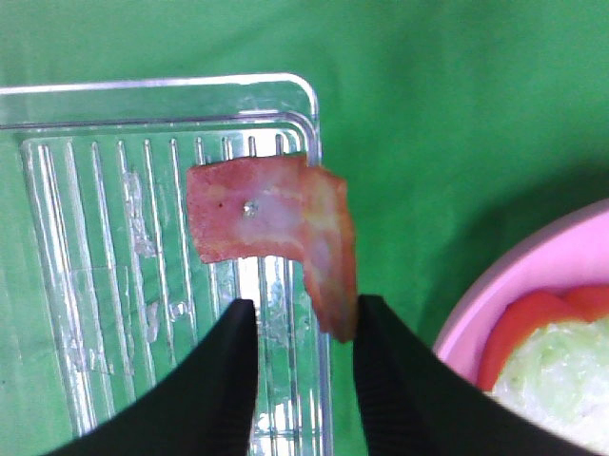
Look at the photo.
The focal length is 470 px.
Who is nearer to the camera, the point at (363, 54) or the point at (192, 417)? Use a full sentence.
Checking the point at (363, 54) against the point at (192, 417), the one with less depth is the point at (192, 417).
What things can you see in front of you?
Clear ribbed tray, reddish meat-like slice, pink dish with red and pale green food, green surface
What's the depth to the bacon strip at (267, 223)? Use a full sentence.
Measured from the camera, the bacon strip at (267, 223) is 19.7 centimetres away.
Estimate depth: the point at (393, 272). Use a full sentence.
The point at (393, 272) appears at a camera distance of 20.1 centimetres.
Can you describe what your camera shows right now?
Two dark gripper fingers reach toward a reddish, meat-like slice lying over the edge of a clear ribbed tray on a green surface, with part of a pink dish holding red and pale green food at the right.
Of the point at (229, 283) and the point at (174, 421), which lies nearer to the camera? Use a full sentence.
Between the point at (229, 283) and the point at (174, 421), the one that comes first in depth is the point at (174, 421).
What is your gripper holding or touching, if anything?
It seems to be at the end of a reddish meat-like slice
